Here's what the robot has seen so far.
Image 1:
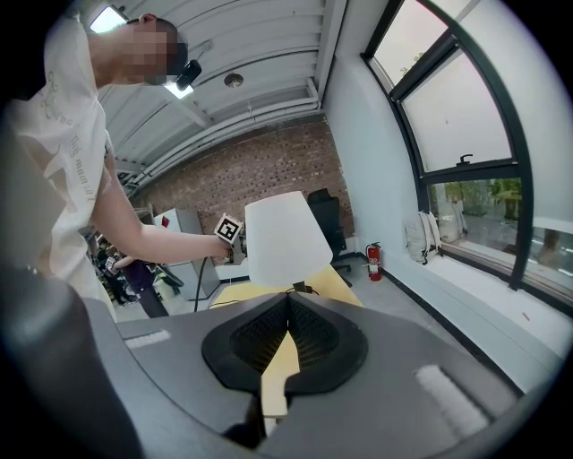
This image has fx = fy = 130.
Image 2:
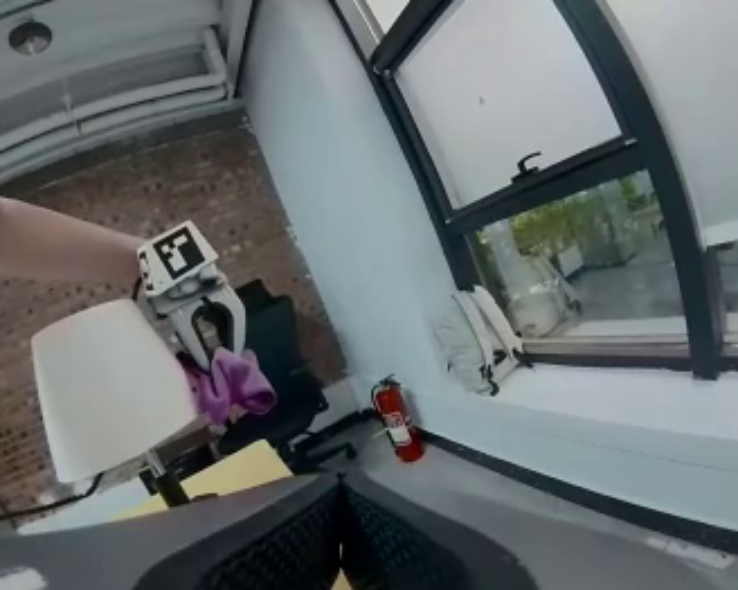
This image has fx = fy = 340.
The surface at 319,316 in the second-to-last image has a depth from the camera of 6.9 centimetres.
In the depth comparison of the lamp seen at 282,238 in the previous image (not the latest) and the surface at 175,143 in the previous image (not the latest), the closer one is the lamp seen at 282,238 in the previous image (not the latest).
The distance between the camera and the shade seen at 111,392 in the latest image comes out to 29.6 centimetres.
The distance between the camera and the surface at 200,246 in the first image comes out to 34.4 centimetres.
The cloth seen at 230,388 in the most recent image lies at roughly 39.2 centimetres from the camera.
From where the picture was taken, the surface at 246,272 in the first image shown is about 232.7 centimetres away.
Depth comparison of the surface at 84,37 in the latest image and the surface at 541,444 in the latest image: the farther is the surface at 84,37 in the latest image.
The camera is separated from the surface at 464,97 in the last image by 119.5 centimetres.
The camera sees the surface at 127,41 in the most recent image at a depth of 151.7 centimetres.
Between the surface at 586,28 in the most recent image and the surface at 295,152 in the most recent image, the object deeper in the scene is the surface at 295,152 in the most recent image.
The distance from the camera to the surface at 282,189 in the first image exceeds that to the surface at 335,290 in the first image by 165.1 centimetres.
